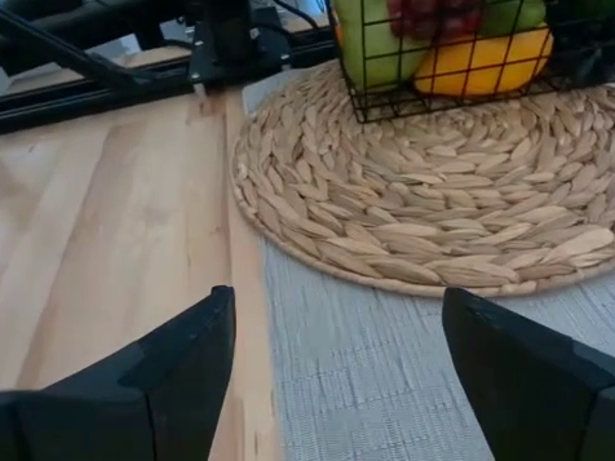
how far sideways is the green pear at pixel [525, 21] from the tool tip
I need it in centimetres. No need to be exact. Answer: 15 cm to the right.
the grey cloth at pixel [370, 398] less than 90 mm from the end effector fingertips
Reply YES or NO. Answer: NO.
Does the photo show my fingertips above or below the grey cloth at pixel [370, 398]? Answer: Above.
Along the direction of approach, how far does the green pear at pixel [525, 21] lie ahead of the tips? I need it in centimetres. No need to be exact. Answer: Around 25 cm.
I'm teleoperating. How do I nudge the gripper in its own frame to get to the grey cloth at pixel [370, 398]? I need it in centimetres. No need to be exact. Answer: 2 cm to the right / 10 cm down / 8 cm forward.
